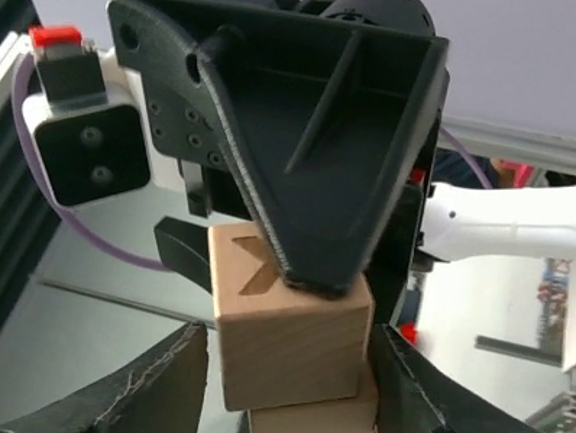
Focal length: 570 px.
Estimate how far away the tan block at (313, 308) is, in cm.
10.9
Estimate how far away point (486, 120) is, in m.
0.754
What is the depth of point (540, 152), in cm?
72.9
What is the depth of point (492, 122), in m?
0.751
